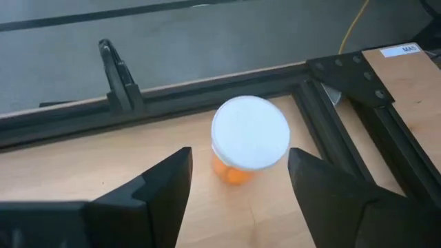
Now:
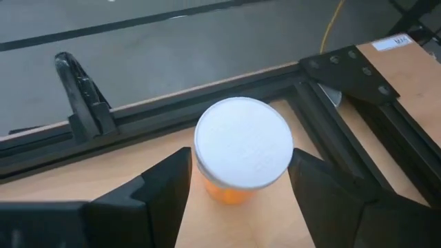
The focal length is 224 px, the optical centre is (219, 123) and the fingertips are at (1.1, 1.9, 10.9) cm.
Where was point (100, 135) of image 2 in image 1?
[132, 111]
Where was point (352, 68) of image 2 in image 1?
[354, 72]
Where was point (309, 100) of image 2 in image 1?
[311, 97]
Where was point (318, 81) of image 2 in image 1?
[321, 81]
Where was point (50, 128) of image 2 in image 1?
[92, 101]
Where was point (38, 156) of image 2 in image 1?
[81, 123]
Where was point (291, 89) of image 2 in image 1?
[296, 86]
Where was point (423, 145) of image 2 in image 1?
[408, 147]
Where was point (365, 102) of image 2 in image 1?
[362, 103]
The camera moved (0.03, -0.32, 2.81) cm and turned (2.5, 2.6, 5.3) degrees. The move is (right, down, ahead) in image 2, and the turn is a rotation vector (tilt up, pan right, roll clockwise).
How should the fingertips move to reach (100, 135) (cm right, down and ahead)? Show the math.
In image 1: (132, 111)
Lens distortion: small
Corrected for the turn = (132, 111) rotated by (-2.5, -2.6, -5.3) degrees = (120, 129)
Parallax in x = 120 − 100 = 20 px
Pixels from centre = 120 − 219 = -99 px
Depth = (focal length × move right − pixels from centre × move ahead) / parallax = (224 × 0.03 − (-99) × 2.81) / 20 = (6.72 − (-278.19)) / 20 = 284.91 / 20 = 14.2 cm
Right of the camera = (x − centre x) × depth / focal length = (100 − 219) × 14.2 / 224 = -7.5 cm
Down from the camera = (y − centre y) × depth / focal length = (135 − 123) × 14.2 / 224 = 0.8 cm
From the fingertips = (right, down, depth) − fingertips = (-7.5, 0.8, 14.2) − (1.1, 1.9, 10.9) = (-8.6, -1.1, 3.3) cm
Between the fingers? no
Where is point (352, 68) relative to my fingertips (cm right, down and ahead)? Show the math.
In image 1: (354, 72)
Lens distortion: small
Corrected for the turn = (354, 72) rotated by (-2.5, -2.6, -5.3) degrees = (335, 72)
Parallax in x = 335 − 352 = -17 px
Pixels from centre = 335 − 219 = 116 px
Depth = (focal length × move right − pixels from centre × move ahead) / parallax = (224 × 0.03 − 116 × 2.81) / (-17) = (6.72 − 325.96) / (-17) = -319.24 / (-17) = 18.8 cm
Right of the camera = (x − centre x) × depth / focal length = (352 − 219) × 18.8 / 224 = 11.2 cm
Down from the camera = (y − centre y) × depth / focal length = (68 − 123) × 18.8 / 224 = -4.6 cm
From the fingertips = (right, down, depth) − fingertips = (11.2, -4.6, 18.8) − (1.1, 1.9, 10.9) = (10.1, -6.5, 7.9) cm
Between the fingers? no
